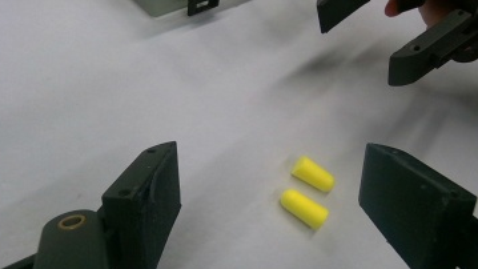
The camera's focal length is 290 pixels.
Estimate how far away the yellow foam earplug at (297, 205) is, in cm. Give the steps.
Real span ≈ 2.5 cm
Edges: (281, 195), (323, 221)
Apparent span = √((323 − 281)² + (221 − 195)²) = 49 px
Distance from the camera = focal length × real span ÷ apparent span = 290 × 2.5 ÷ 49 = 14.8 cm
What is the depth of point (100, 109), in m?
0.148
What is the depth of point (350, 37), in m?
0.269
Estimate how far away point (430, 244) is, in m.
0.065
